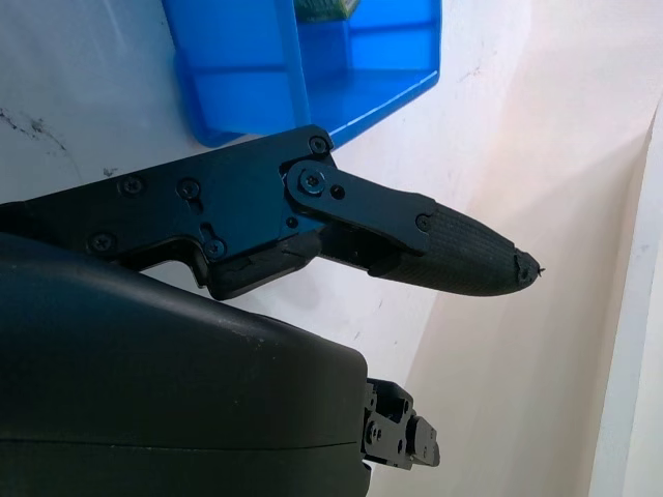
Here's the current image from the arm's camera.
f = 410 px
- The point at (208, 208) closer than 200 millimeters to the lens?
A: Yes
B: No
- A: Yes
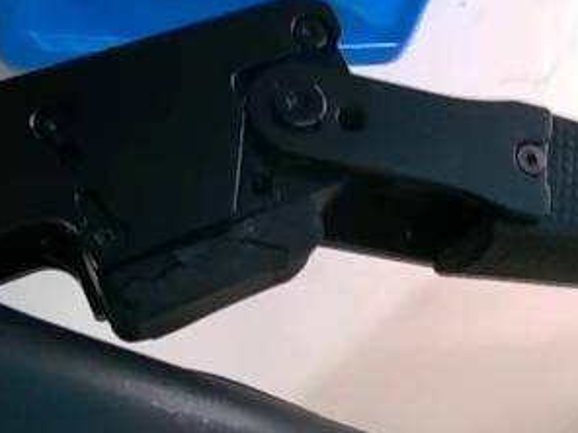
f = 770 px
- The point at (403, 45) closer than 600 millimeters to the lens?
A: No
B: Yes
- B: Yes
